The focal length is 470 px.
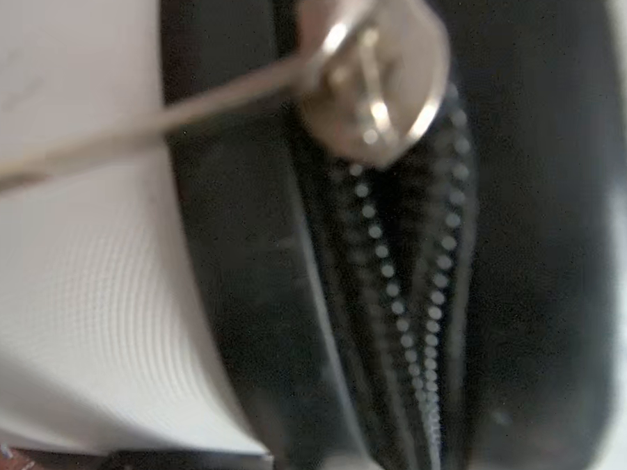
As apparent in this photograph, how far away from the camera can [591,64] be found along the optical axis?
5.6 cm

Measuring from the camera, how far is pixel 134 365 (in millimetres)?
70

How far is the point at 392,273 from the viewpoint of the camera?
62 millimetres

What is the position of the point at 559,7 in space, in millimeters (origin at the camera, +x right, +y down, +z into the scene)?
(25, -23, 56)

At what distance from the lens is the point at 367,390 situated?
6.9 cm

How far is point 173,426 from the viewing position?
78mm

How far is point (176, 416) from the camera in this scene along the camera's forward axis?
0.08 m

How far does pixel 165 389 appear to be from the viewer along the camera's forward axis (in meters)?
0.07

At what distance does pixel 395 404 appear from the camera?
0.07 meters

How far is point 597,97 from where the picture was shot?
5.7 centimetres
